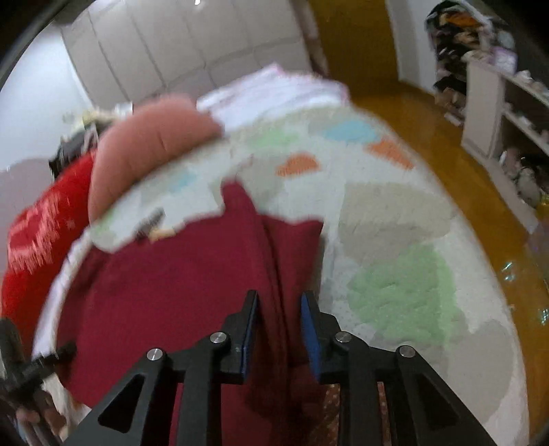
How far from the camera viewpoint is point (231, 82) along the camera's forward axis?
1452mm

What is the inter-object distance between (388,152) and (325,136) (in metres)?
0.109

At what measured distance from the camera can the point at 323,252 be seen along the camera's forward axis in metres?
0.191

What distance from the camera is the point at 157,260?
22.0cm

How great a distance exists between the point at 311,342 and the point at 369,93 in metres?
2.760

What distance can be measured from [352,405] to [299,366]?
7.4 centimetres

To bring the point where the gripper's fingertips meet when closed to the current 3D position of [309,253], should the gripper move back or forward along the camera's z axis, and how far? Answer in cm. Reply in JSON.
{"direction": "forward", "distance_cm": 3.5}

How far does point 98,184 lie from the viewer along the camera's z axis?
1.206 feet

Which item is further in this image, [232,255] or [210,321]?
[232,255]

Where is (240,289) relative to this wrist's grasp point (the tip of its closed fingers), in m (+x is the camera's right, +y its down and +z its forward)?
(-0.029, 0.000, 0.037)

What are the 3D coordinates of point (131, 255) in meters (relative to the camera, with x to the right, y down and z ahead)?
(-0.200, 0.016, 0.247)

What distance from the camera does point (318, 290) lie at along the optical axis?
0.171 m

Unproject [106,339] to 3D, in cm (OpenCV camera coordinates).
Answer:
(-19.7, 11.2, 17.1)

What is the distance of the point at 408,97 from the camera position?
5.394 feet

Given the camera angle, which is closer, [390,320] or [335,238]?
[390,320]

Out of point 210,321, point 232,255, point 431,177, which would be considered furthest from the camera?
point 431,177

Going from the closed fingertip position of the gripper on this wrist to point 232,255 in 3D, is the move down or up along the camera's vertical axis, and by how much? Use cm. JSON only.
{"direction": "up", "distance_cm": 2.5}

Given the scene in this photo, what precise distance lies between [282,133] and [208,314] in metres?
0.336

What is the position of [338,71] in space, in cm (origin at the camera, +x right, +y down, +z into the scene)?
(73.4, -201.7, 179.0)

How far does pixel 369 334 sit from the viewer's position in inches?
5.40

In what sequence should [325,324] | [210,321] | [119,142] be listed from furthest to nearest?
[119,142], [210,321], [325,324]

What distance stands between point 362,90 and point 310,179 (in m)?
2.687

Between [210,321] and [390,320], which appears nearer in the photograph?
[390,320]

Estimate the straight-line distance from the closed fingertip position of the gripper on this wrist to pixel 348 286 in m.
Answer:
0.069

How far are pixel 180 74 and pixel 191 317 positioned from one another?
208.5 centimetres

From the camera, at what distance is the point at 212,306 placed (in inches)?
6.56

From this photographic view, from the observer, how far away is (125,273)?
0.222 meters
